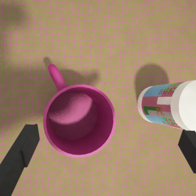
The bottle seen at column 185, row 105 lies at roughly 203 mm from the camera.
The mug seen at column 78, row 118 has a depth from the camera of 279 mm.
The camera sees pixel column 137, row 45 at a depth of 312 mm.
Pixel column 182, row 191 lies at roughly 331 mm from the camera.
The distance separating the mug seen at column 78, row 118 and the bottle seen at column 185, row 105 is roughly 156 mm.
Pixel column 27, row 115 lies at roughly 264 mm from the camera.
